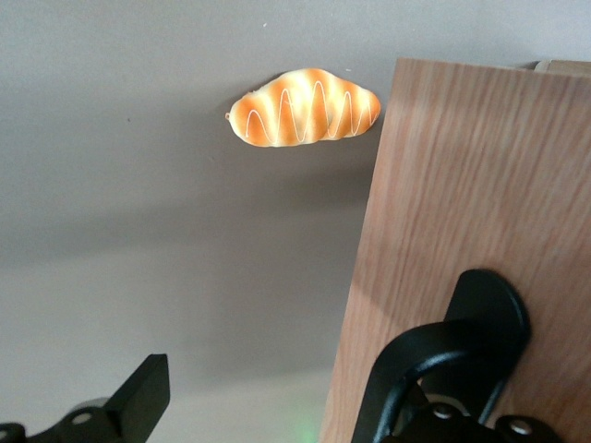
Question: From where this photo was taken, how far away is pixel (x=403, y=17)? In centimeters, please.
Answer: 31.6 cm

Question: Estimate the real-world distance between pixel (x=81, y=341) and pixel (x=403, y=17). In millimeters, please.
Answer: 456 mm

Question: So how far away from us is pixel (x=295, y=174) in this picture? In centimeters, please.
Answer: 35.9 cm

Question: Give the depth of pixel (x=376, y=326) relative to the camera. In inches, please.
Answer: 7.1 in

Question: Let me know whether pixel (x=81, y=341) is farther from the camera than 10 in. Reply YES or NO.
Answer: YES

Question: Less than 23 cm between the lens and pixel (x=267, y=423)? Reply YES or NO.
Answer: NO

